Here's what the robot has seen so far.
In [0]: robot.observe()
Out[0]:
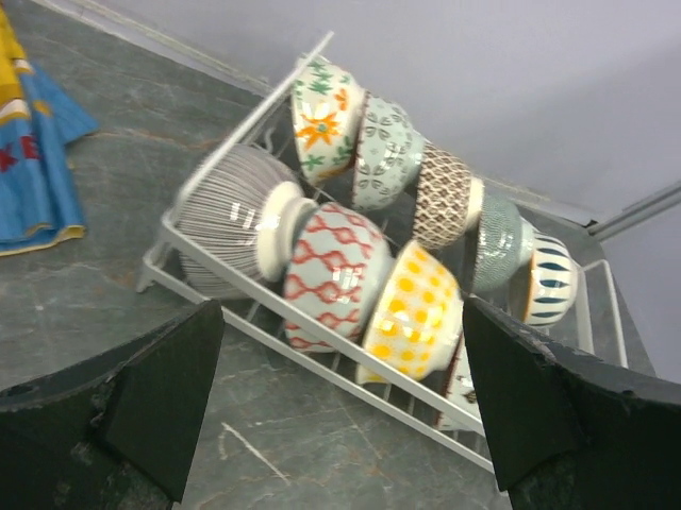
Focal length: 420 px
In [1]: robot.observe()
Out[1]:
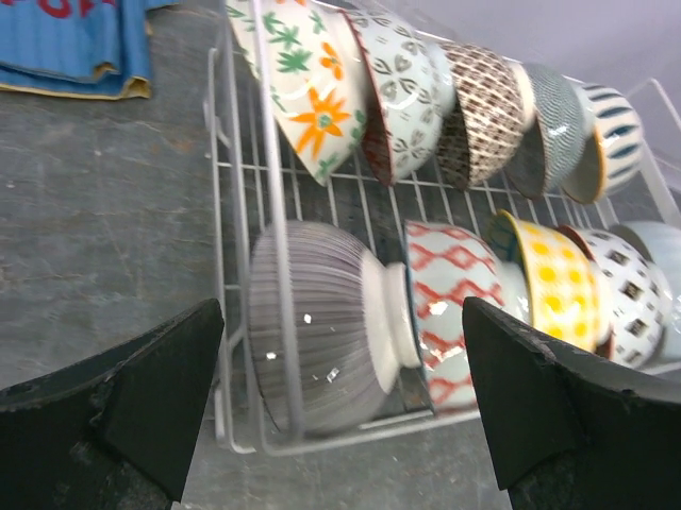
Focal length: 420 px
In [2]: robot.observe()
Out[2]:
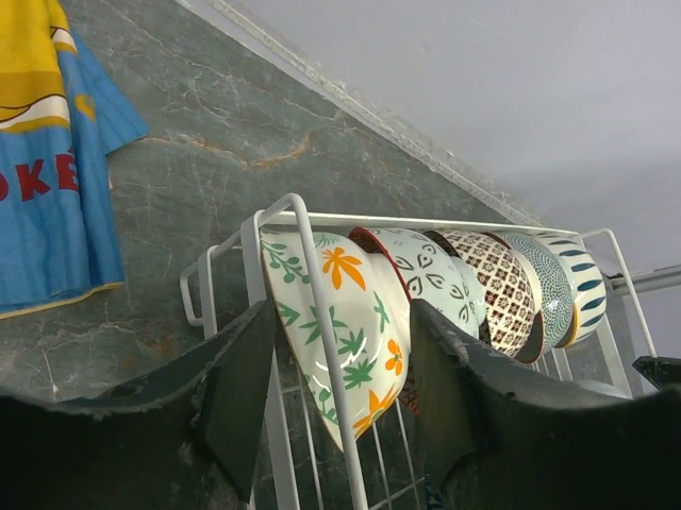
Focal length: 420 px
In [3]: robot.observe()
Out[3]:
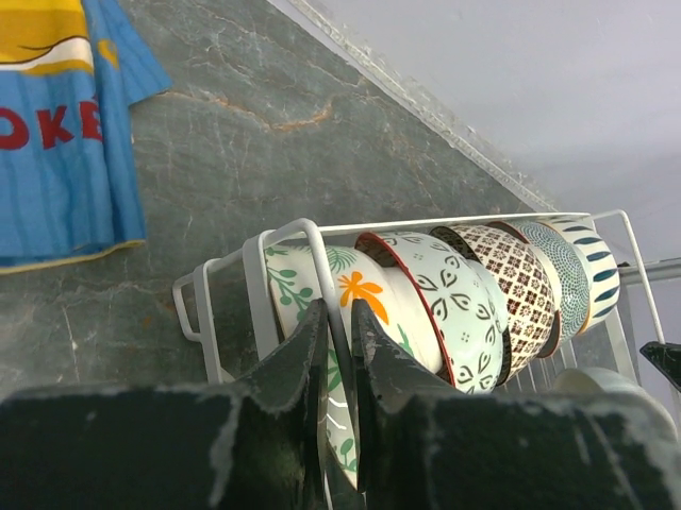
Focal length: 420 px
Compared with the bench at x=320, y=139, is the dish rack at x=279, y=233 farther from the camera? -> no
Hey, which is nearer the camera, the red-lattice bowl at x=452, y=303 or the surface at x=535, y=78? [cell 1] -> red-lattice bowl at x=452, y=303
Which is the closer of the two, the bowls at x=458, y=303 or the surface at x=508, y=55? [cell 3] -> bowls at x=458, y=303
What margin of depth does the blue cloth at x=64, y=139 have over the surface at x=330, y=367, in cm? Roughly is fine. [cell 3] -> 4
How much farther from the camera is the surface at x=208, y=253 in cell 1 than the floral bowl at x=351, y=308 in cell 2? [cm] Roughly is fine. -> 11
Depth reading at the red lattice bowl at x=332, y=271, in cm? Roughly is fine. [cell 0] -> 26
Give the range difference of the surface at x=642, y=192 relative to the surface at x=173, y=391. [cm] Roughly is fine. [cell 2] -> 47
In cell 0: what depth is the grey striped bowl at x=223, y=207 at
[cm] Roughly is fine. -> 25
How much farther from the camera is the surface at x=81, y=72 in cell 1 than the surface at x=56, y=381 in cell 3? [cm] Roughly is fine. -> 7
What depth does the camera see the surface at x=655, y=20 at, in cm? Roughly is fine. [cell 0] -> 46
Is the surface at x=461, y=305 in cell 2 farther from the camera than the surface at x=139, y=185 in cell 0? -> no
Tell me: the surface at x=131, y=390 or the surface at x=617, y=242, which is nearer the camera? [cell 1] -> surface at x=131, y=390
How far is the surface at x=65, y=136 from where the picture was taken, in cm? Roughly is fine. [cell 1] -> 27
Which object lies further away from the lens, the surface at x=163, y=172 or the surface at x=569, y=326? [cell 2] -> surface at x=569, y=326
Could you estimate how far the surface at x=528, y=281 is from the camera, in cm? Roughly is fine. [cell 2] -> 28
